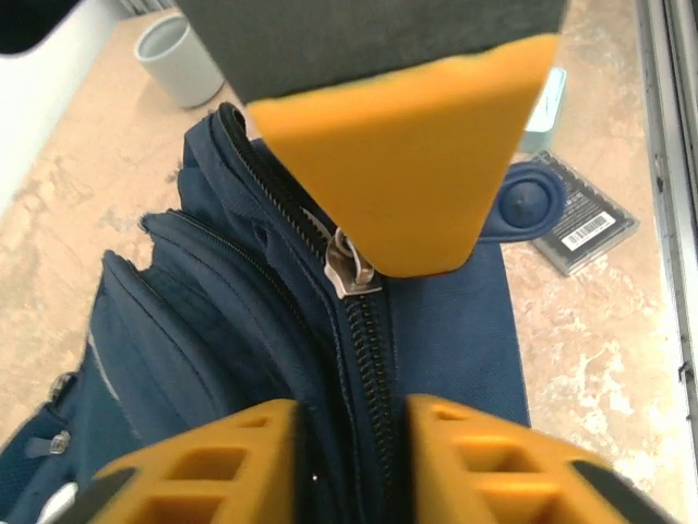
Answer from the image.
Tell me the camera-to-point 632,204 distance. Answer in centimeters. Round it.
Its depth is about 29 centimetres.
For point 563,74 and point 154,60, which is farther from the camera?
Point 154,60 is the farther one.
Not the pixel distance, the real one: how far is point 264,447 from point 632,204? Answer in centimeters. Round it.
It comes to 31 centimetres.
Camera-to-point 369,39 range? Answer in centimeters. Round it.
Depth: 4 centimetres.
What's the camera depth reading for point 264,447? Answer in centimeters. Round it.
Approximately 7 centimetres.
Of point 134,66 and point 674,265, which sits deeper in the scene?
Looks like point 134,66.
